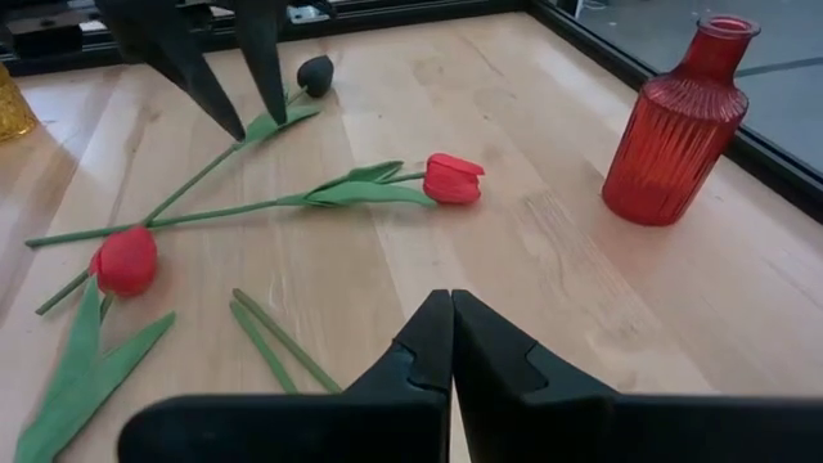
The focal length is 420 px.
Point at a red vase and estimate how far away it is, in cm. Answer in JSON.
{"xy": [692, 104], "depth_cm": 23.5}
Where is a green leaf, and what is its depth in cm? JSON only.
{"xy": [347, 193], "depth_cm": 30.5}
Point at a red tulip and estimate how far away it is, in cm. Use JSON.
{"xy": [124, 259], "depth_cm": 24.9}
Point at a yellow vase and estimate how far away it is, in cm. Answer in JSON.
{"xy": [18, 121], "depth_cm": 39.4}
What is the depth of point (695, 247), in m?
0.279
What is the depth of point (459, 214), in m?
0.308
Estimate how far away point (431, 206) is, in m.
0.307
